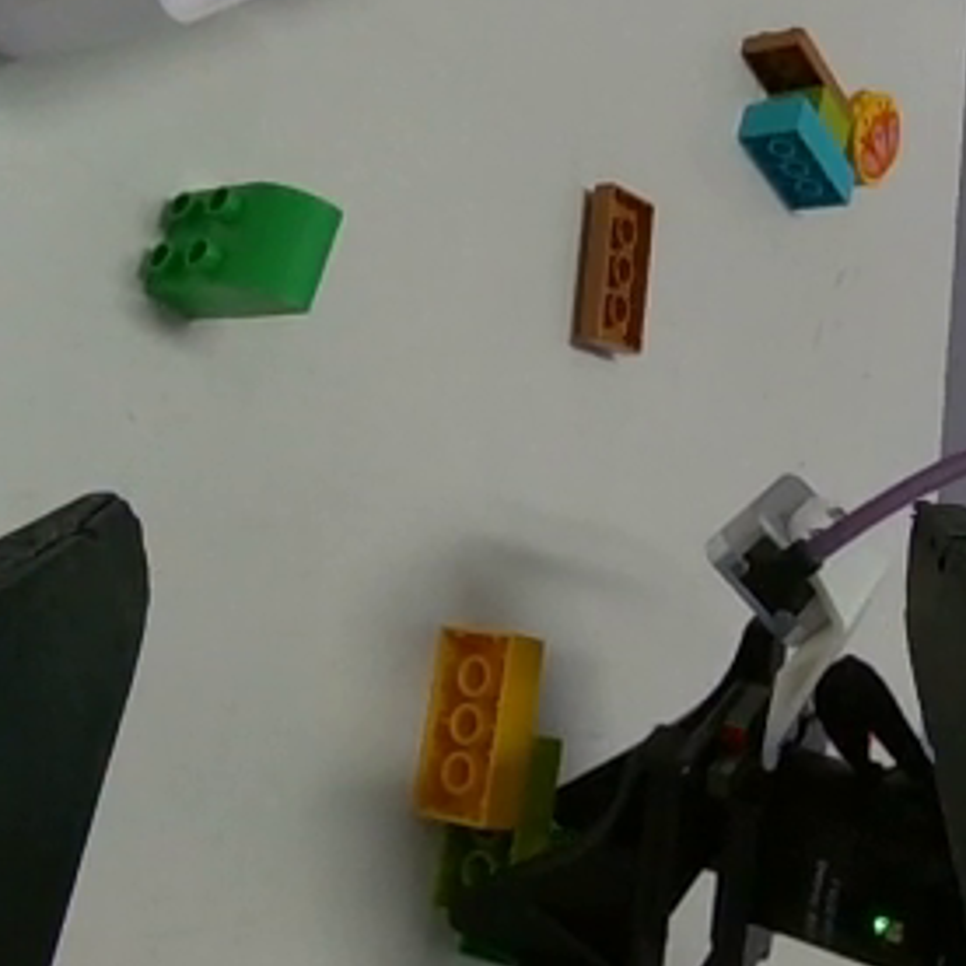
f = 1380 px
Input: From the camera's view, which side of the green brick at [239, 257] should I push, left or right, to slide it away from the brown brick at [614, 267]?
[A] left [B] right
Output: [B]
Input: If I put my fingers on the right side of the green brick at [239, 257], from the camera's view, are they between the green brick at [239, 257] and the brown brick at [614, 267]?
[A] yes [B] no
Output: [A]
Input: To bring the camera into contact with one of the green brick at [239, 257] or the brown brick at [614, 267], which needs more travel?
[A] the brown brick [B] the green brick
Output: [A]
